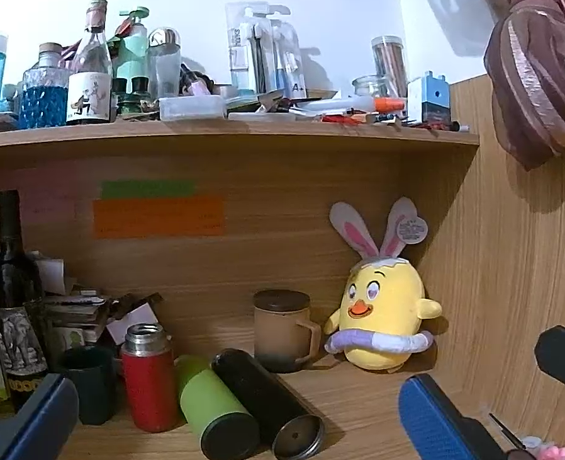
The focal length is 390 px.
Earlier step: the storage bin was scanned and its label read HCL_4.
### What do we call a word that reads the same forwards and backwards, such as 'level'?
A palindrome

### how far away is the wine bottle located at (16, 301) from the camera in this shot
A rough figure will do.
0.36 m

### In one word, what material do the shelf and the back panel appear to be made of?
Wood

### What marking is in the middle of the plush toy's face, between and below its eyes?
An orange beak

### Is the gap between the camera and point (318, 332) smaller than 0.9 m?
yes

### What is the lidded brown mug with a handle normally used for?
Holding drinks

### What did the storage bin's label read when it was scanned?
The storage bin's label read HCL_4.

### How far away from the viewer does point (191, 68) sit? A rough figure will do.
0.59 m

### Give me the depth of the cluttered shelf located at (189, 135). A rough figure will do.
0.39 m

